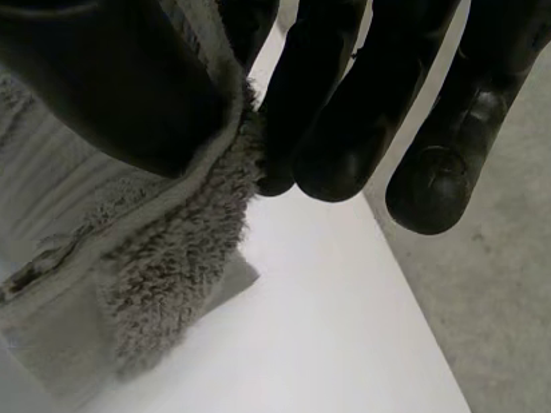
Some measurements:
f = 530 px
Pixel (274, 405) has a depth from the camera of 40.3 cm.
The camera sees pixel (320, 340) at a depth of 48.3 cm.
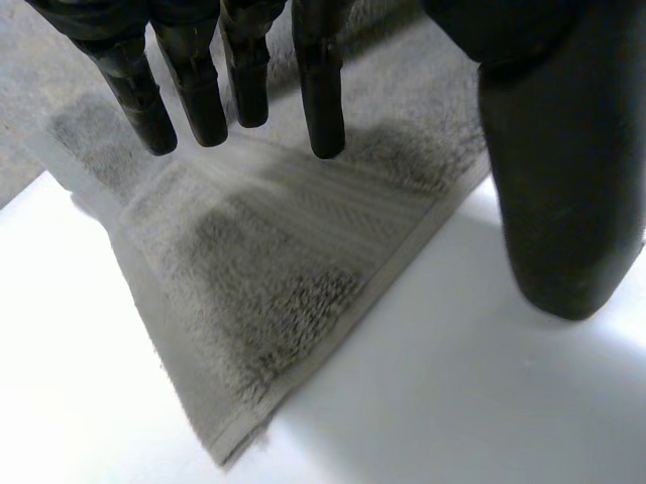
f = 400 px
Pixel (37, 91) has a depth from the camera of 54.1 cm.
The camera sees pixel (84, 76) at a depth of 56.5 cm.
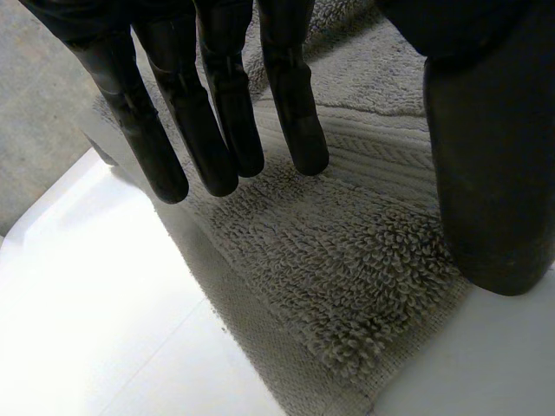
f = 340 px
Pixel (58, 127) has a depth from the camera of 55.1 cm.
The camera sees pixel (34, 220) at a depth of 48.6 cm.
